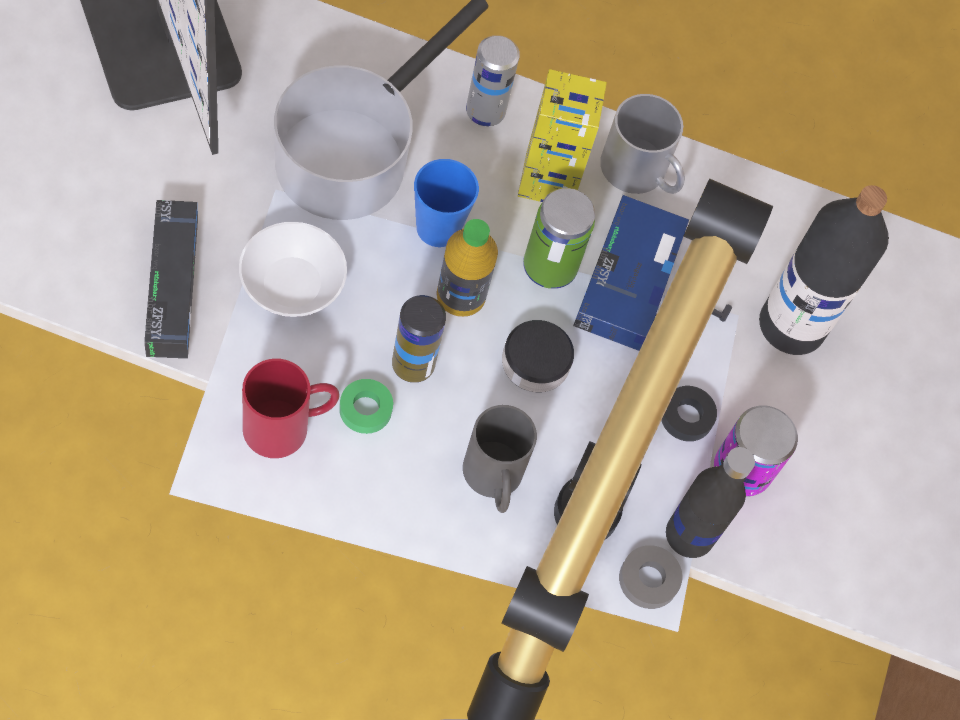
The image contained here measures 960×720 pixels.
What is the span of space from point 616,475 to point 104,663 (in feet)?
3.912

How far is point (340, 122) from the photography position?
7.194 ft

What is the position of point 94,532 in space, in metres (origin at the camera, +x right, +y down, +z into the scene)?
(-0.582, 0.260, 2.565)

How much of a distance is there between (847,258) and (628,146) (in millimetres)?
342

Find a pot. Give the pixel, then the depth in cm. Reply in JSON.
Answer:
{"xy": [352, 131], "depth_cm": 218.9}

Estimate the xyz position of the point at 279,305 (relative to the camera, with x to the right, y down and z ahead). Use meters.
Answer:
(-0.244, -0.066, 2.066)

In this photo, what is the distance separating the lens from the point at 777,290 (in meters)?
2.072

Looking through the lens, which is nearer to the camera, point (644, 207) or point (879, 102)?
point (644, 207)

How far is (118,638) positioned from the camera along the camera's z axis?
250.0cm

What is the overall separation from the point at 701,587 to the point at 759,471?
71.9cm

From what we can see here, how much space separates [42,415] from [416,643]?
0.680 metres

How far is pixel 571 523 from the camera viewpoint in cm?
156.4

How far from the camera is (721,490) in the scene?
184.4 centimetres

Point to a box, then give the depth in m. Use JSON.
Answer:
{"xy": [631, 273], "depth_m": 2.108}

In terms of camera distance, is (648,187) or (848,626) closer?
(848,626)

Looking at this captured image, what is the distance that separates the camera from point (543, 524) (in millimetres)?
1992

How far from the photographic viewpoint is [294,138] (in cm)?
217.4

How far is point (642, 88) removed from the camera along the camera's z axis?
9.984ft

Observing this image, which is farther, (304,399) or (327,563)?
(327,563)
